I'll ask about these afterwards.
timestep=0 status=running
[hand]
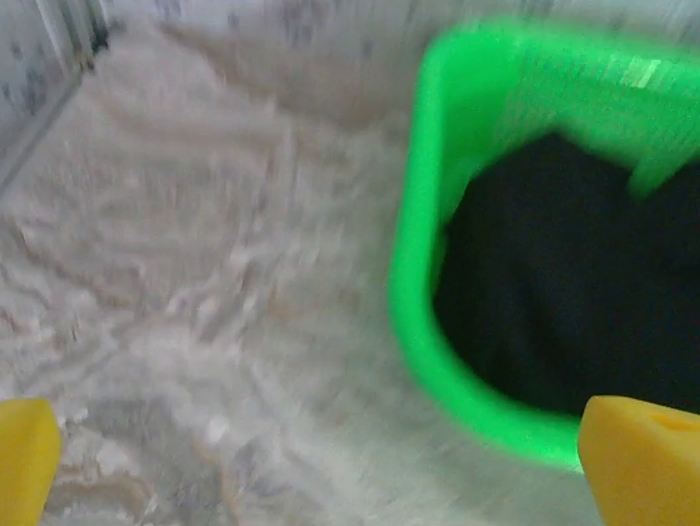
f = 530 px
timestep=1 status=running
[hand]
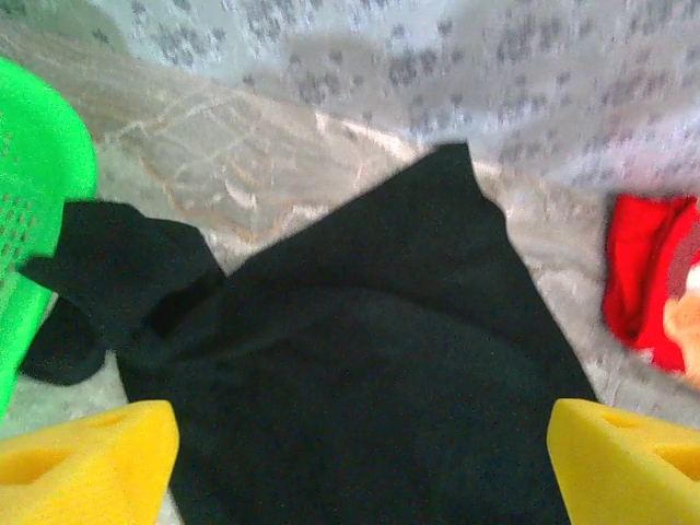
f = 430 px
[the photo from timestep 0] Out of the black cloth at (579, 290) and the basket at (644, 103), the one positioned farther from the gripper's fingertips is the basket.
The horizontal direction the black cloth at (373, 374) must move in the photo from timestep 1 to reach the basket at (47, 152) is left.
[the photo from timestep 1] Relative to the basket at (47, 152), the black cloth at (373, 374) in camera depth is farther.
